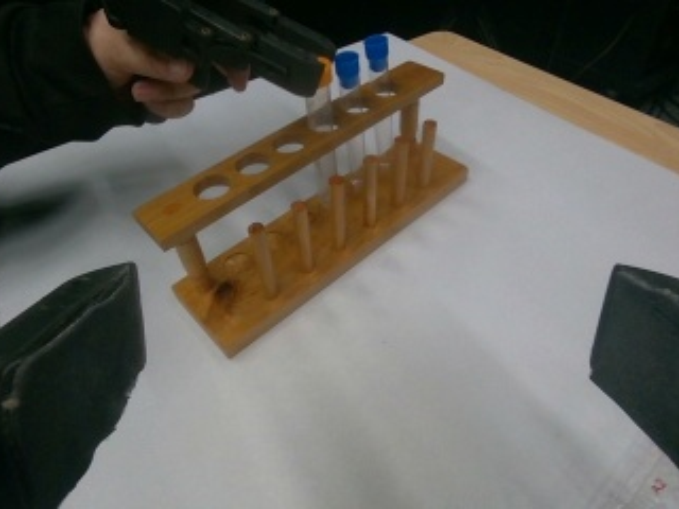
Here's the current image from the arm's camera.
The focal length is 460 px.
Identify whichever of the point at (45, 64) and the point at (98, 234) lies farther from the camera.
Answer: I'd go with the point at (98, 234).
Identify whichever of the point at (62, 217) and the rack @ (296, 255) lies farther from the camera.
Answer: I'd go with the point at (62, 217).
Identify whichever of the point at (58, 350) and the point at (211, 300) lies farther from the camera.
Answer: I'd go with the point at (211, 300).
